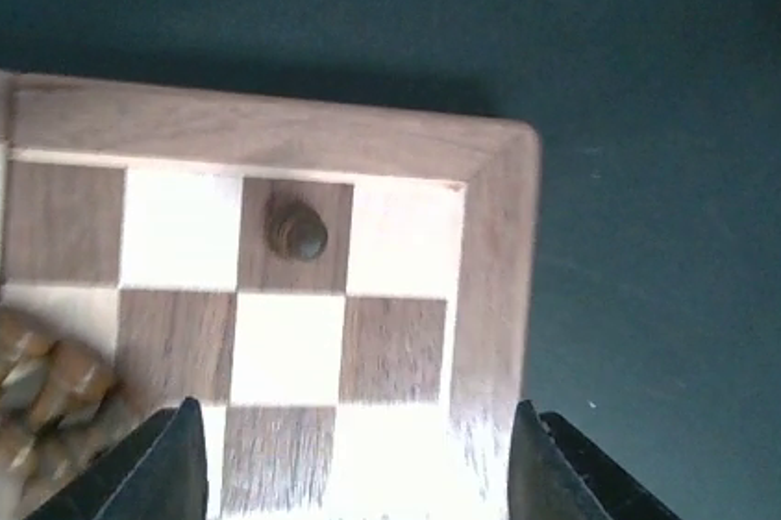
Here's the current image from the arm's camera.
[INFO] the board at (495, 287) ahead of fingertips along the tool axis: 0.107 m.
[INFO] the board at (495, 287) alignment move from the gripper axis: Right: 0.038 m; down: 0.043 m.
